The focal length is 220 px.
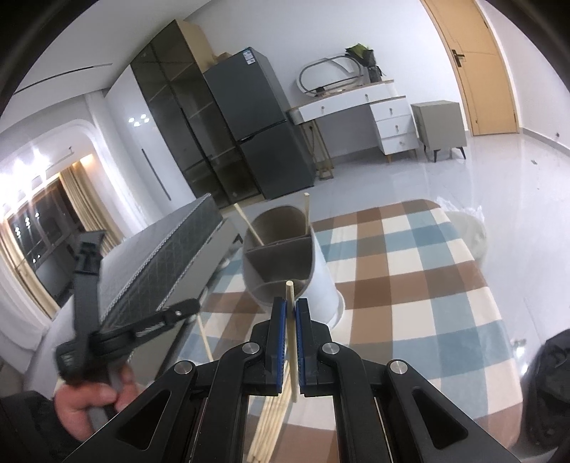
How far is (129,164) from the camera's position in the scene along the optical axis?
211.3 centimetres

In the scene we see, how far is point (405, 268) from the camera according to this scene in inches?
13.89

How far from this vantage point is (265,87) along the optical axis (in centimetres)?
142.9

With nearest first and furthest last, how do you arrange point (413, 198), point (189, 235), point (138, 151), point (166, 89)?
point (189, 235) < point (413, 198) < point (166, 89) < point (138, 151)

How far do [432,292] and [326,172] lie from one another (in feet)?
6.433

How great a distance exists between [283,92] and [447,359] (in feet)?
7.508

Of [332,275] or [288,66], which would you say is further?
[288,66]

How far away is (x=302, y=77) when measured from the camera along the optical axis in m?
1.698

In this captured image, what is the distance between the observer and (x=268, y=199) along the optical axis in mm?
2080

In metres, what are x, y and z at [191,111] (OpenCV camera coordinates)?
(-0.977, -1.346, 1.705)

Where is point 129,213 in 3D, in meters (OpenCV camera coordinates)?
(-2.244, -0.477, 2.423)

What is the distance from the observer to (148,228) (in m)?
1.457

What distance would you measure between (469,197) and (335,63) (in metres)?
1.726

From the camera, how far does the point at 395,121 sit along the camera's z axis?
1.467 meters

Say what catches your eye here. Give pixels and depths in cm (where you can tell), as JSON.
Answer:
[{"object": "dark bag", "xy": [549, 385]}, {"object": "holder", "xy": [321, 278], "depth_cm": 27.3}]

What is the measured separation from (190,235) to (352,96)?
5.173 feet

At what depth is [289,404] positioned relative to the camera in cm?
24.3
